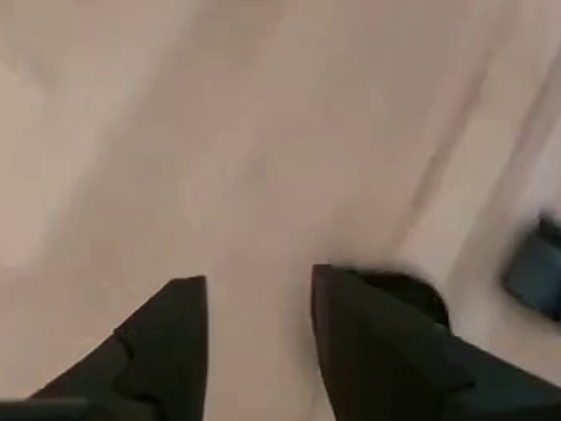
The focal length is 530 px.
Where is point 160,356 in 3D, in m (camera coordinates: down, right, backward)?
(0.019, -0.015, -0.067)

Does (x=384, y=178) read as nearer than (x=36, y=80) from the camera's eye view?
No

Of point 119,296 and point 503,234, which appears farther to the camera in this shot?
point 503,234

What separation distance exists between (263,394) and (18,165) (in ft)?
0.648

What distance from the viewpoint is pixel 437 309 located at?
1.165 ft

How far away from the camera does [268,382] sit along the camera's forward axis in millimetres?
325

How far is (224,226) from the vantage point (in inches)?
12.59

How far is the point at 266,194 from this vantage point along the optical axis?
0.329 meters

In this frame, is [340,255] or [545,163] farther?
[545,163]

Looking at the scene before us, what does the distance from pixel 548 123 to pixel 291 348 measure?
243 millimetres

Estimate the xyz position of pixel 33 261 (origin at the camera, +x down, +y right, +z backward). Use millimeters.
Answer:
(29, -139, -283)

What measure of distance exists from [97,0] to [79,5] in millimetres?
11

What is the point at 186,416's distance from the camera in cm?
7.9

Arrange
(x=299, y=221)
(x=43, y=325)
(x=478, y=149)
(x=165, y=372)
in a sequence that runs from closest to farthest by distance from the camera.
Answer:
(x=165, y=372) < (x=43, y=325) < (x=299, y=221) < (x=478, y=149)

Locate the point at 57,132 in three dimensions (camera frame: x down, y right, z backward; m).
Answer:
(-0.045, -0.129, -0.290)

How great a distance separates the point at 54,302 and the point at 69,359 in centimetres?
3.3

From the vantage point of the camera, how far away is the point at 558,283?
388 millimetres

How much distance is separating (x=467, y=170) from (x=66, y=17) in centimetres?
27.8

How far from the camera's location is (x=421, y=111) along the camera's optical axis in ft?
1.203

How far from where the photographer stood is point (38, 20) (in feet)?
0.945

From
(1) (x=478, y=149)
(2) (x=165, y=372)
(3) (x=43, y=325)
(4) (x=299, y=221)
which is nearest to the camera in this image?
(2) (x=165, y=372)

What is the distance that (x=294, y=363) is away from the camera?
13.01 inches
